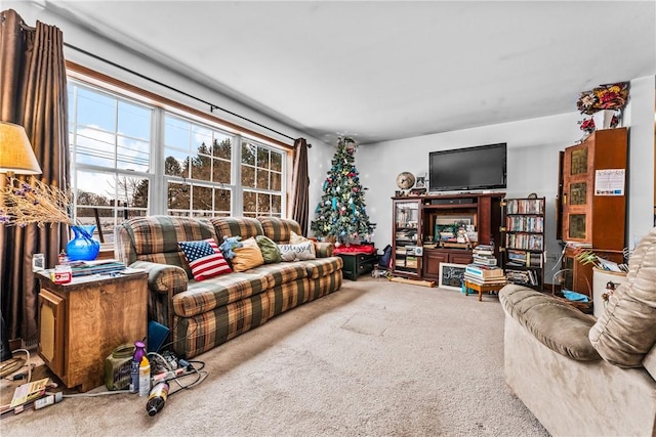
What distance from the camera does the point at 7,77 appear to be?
1.91 metres

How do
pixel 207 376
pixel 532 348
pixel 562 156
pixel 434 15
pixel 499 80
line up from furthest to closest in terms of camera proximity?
pixel 562 156 → pixel 499 80 → pixel 434 15 → pixel 207 376 → pixel 532 348

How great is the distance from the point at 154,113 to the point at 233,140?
1021 mm

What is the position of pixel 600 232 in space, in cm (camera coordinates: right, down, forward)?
(283, 15, 304)

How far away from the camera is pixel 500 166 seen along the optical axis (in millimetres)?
4000

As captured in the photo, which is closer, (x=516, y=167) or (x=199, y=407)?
(x=199, y=407)

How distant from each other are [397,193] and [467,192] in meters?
1.05

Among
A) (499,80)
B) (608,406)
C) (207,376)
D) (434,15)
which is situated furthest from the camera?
(499,80)

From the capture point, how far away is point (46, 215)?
1736mm

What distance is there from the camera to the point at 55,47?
6.77 feet

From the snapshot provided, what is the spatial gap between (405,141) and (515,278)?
2.79 metres

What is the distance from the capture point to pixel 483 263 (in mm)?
3621

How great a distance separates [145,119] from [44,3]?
3.33 ft

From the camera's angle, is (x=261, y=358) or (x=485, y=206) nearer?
(x=261, y=358)

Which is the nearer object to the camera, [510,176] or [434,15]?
[434,15]

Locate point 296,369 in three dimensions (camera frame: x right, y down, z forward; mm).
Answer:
(-192, 931, 1795)

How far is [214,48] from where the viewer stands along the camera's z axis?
2523 mm

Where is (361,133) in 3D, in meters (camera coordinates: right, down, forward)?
(0.57, -1.45, 4.98)

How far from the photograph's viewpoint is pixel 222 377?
5.59ft

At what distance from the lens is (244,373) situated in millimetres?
1753

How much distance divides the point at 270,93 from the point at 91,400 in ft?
10.2

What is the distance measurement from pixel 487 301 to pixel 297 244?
7.62 ft

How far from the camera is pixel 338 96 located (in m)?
3.48
